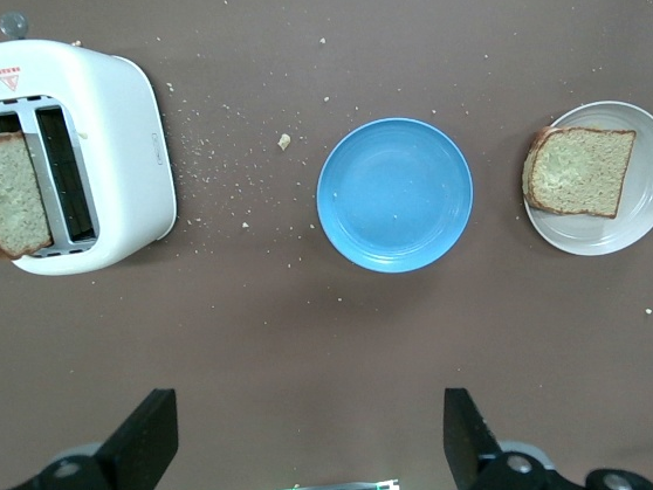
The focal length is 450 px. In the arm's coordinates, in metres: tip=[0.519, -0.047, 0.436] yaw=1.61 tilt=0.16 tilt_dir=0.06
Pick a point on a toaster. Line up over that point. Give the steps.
Toaster: at (83, 105)
Going straight down, the gripper lands at: (331, 193)
Offset right in the picture ≈ -0.222 m
Offset up in the picture ≈ 0.112 m
Picture right, in the arm's axes = (cos(yaw), sin(yaw)) = (cos(1.61), sin(1.61)) = (-0.039, 0.999)
Picture up, in the arm's axes = (-sin(yaw), cos(yaw)) = (-0.999, -0.039)
Move = offset right × picture right + offset up × picture up = -0.222 × (-0.039, 0.999) + 0.112 × (-0.999, -0.039) = (-0.103, -0.226) m
New position = tip + move = (0.519, -0.047) + (-0.103, -0.226) = (0.416, -0.273) m
Distance to move = √((-0.103)² + (-0.226)²) = 0.248 m
Lined up before moving (within 0.02 m)? 0.248 ≥ 0.02, so no
